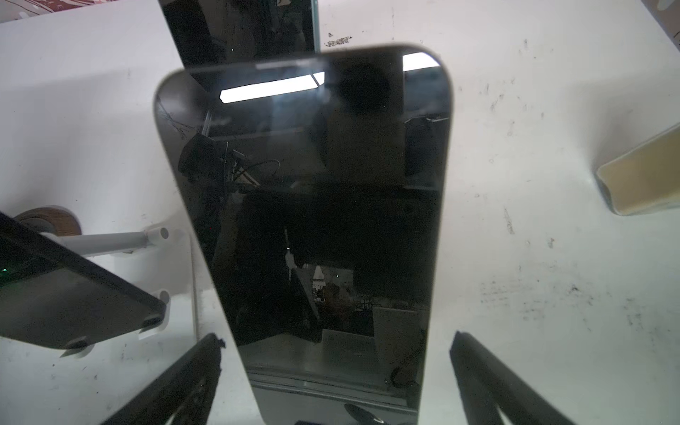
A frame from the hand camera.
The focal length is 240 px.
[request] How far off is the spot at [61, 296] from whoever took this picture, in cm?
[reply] 11.9 cm.
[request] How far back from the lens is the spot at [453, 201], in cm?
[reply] 20.5 cm.
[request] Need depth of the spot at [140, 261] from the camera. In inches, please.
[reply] 8.3 in.
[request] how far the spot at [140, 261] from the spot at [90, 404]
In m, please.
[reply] 0.101 m.
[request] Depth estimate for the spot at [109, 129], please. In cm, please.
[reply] 26.1 cm.
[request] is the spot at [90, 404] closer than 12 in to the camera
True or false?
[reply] True.
